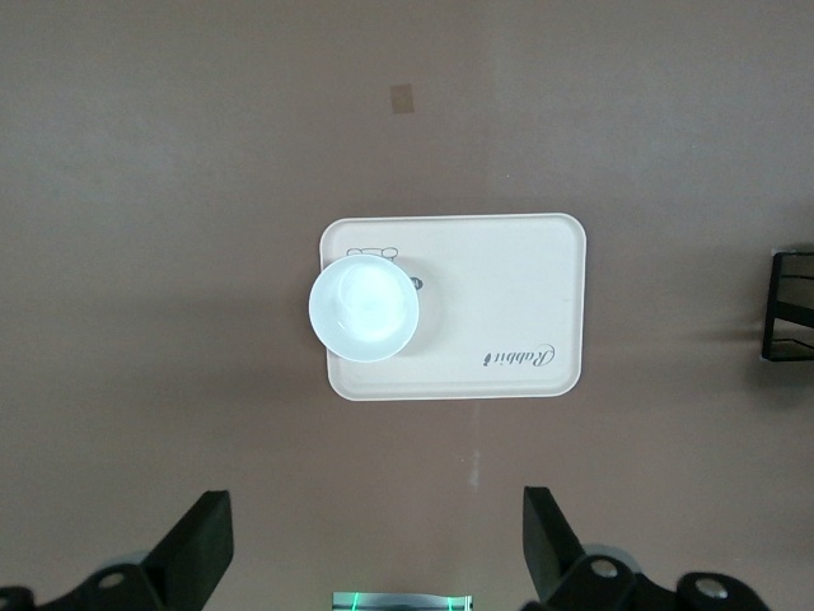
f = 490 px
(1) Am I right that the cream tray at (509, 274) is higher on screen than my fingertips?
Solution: yes
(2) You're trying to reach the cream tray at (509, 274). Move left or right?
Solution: right
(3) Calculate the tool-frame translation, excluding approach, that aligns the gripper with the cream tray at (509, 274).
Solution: right: 125 mm / up: 69 mm
